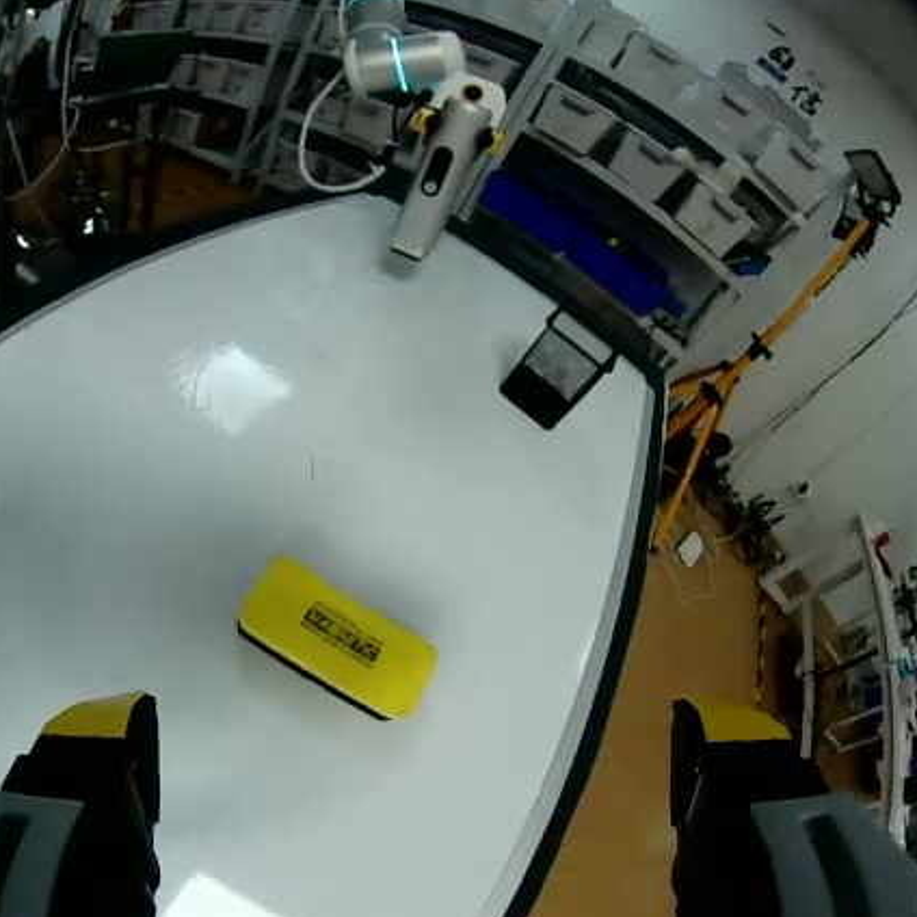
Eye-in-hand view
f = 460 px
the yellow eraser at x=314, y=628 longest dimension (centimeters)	10.8
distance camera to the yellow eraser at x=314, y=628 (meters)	0.236
